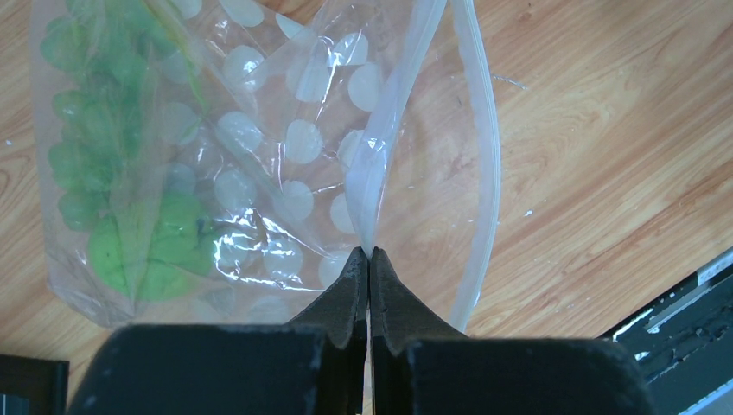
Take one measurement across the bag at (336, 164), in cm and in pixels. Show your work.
Actual size ≈ 31.8 cm
Opposite edges: (38, 164), (499, 164)
Apparent size = 499 − 38 = 461 px
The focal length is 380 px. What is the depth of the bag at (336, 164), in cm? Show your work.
Depth = focal length × actual size ÷ apparent size = 380 × 31.8 ÷ 461 = 26.2 cm
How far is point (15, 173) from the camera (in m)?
0.246
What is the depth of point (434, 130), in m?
0.268
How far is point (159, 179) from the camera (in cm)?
25.6
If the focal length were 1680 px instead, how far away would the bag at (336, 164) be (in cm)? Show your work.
Depth = focal length × actual size ÷ apparent size = 1680 × 31.8 ÷ 461 = 115.9 cm
